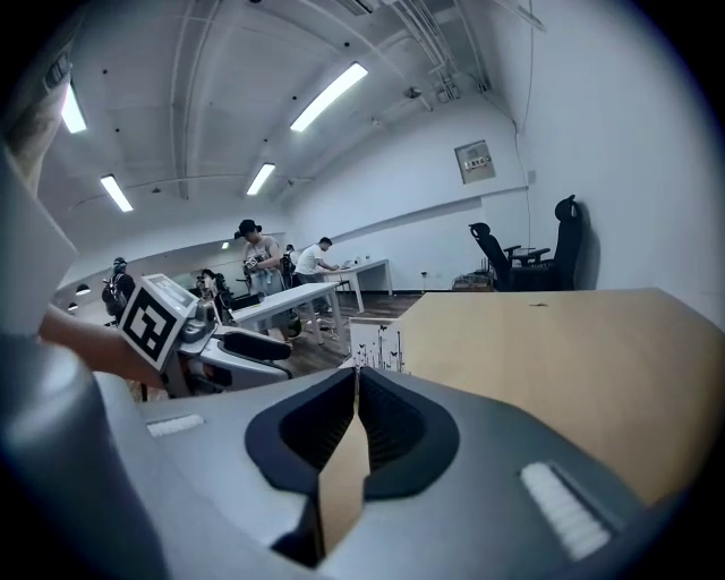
Find the distance between the surface at (322, 327) and the surface at (416, 363). Tell me briefly.
Answer:
The distance is about 2.0 m.
How much farther than the surface at (416, 363) is the surface at (415, 244) from the camera? Tell me briefly.
Answer:
2.3 m behind.
How far does the camera sit from the surface at (457, 338)? Tell me briefly.
Answer:
Its depth is about 0.4 m.
the depth at the surface at (411, 250)? Tell me briefly.
Answer:
That's 2.7 m.
